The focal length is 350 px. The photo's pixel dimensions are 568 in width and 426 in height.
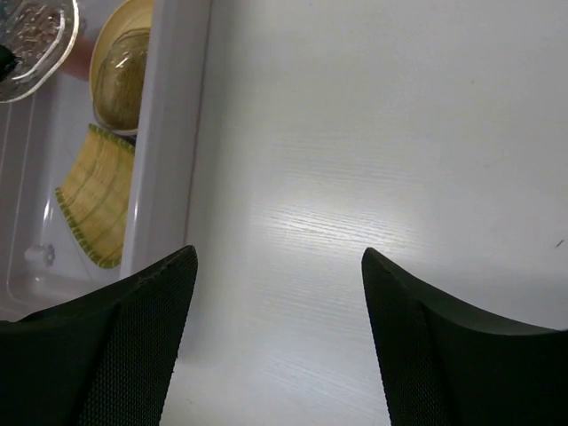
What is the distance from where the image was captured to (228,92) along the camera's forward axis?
0.459 meters

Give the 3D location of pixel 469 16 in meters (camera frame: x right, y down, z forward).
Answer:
(0.174, -0.191, 0.338)

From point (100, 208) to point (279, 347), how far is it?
0.340m

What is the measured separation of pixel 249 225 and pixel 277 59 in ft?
0.687

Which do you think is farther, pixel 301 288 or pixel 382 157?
pixel 301 288

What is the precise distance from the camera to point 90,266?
53.8 cm

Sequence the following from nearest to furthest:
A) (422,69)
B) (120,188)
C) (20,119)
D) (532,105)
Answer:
1. (532,105)
2. (422,69)
3. (120,188)
4. (20,119)

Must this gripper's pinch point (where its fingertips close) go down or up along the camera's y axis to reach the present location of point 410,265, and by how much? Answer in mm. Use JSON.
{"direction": "down", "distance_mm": 35}

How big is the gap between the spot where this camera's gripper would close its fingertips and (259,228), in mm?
268

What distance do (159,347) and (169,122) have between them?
1.100ft

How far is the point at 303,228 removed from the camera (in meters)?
0.390

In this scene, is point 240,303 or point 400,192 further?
point 240,303

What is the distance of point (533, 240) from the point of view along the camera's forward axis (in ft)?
0.970

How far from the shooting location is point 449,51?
343 millimetres

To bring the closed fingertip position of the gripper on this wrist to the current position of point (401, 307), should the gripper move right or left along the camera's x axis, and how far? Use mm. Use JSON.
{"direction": "right", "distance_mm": 36}

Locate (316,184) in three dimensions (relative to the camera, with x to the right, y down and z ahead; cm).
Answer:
(2.7, -2.9, 38.9)

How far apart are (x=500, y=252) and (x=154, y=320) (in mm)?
302

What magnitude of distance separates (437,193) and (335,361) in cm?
19.8

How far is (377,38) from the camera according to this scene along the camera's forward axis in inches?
14.87

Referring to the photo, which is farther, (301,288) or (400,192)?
(301,288)

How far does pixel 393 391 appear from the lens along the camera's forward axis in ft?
0.350

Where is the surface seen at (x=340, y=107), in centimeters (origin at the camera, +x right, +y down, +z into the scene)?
(5.4, -11.4, 38.7)

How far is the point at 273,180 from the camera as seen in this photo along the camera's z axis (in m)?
0.414

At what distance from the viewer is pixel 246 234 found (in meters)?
0.422

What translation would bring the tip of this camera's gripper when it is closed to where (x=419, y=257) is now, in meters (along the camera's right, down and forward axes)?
(0.128, 0.027, 0.185)

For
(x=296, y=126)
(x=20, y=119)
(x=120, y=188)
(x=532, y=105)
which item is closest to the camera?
(x=532, y=105)

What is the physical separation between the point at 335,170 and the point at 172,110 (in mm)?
200
